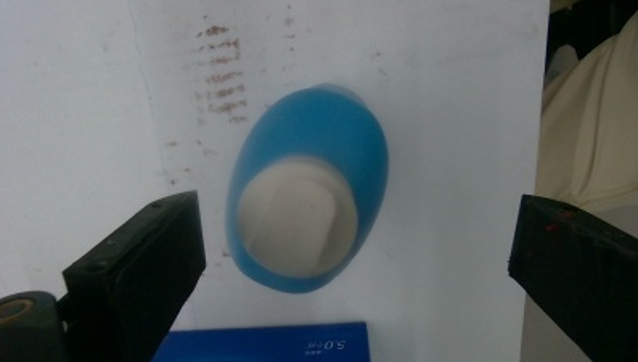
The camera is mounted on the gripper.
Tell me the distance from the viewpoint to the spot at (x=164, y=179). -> approximately 28.7 cm
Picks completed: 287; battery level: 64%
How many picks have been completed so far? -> 287 picks
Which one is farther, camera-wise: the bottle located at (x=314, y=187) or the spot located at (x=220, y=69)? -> the spot located at (x=220, y=69)
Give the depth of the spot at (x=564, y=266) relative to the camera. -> approximately 7.6 cm
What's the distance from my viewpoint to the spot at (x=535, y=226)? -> approximately 8.5 cm
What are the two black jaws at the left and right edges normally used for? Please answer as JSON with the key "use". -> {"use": "gripping and holding objects"}
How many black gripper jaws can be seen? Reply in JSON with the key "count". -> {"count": 2}
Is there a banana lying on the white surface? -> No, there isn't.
